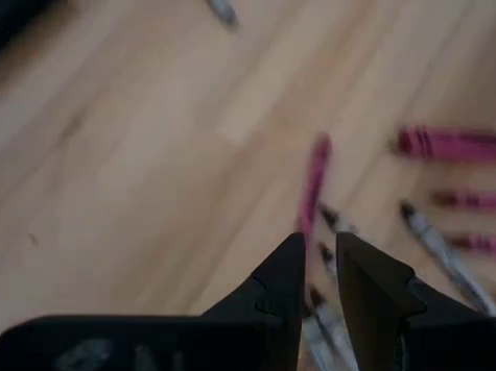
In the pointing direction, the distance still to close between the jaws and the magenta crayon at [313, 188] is 3 inches.
